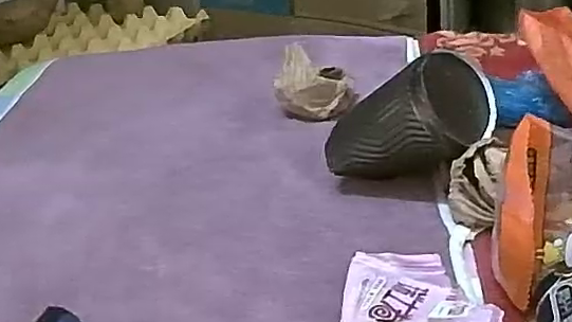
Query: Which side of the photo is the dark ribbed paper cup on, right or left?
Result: Right.
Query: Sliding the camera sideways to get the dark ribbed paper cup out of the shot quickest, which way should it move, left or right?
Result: Left.
